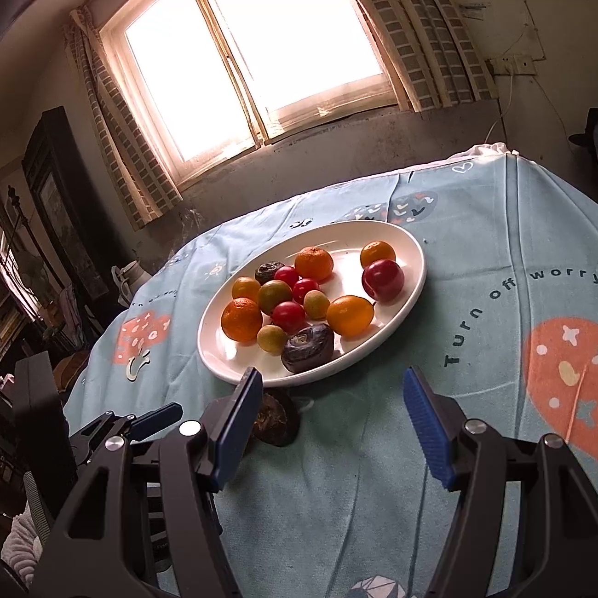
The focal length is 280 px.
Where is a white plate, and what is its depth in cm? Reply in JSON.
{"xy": [227, 358], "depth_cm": 27.3}
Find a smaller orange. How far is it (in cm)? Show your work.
Pixel: (314, 262)
Edges: (295, 258), (332, 268)
Size in pixels = sqrt((332 - 295)**2 + (268 - 258)**2) = 38 px
Physical size ~ 4.4 cm
Depth = focal length * physical size / size in pixels = 280 * 4.4 / 38 = 32.4 cm
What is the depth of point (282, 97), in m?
0.855
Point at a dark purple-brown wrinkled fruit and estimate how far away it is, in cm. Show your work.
Pixel: (309, 347)
Edges: (281, 358), (333, 339)
Size in pixels = sqrt((333 - 281)**2 + (358 - 339)**2) = 55 px
Physical size ~ 4.5 cm
Depth = focal length * physical size / size in pixels = 280 * 4.5 / 55 = 22.9 cm
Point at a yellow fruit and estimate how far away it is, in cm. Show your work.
Pixel: (350, 314)
Edges: (326, 316), (373, 316)
Size in pixels = 373 - 326 = 47 px
Physical size ~ 3.9 cm
Depth = focal length * physical size / size in pixels = 280 * 3.9 / 47 = 23.2 cm
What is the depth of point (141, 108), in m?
0.875
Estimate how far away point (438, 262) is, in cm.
26.9
